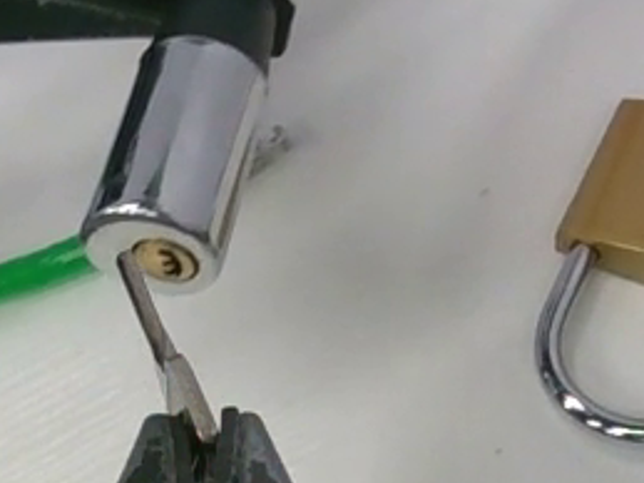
Pixel (48, 419) appears at a camera distance of 322 millimeters.
Along the camera's viewing axis, pixel (140, 207) is 173 millimeters out.
distance from pixel (48, 419) to pixel (140, 207) is roughly 170 millimeters
The depth at pixel (553, 140) is 338 millimeters.
